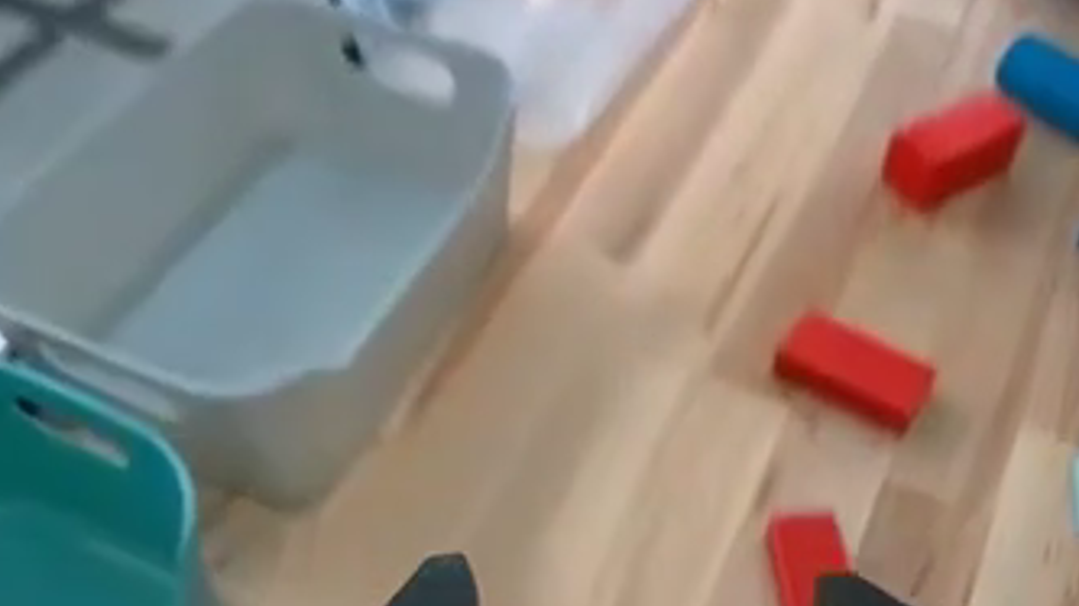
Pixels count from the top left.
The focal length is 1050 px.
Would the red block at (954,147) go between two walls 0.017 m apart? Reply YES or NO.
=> NO
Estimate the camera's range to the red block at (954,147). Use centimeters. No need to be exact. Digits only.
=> 48
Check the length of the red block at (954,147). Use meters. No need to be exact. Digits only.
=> 0.07
